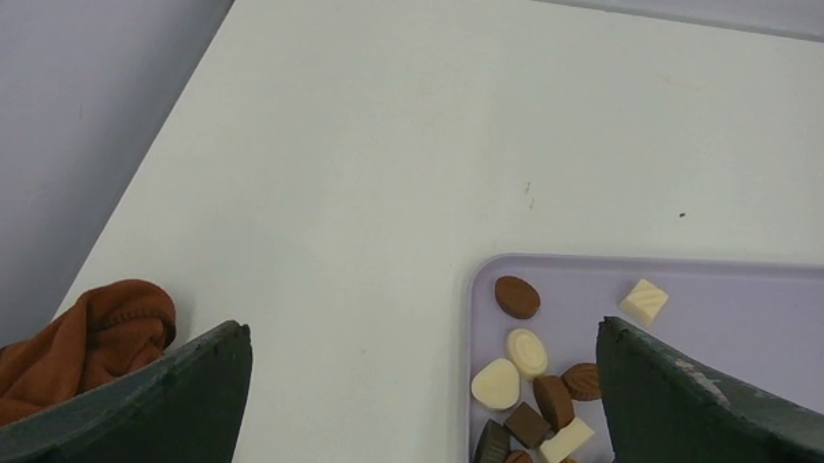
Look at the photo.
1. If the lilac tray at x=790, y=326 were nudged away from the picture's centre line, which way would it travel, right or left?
right
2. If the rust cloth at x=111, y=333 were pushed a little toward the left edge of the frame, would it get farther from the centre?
yes
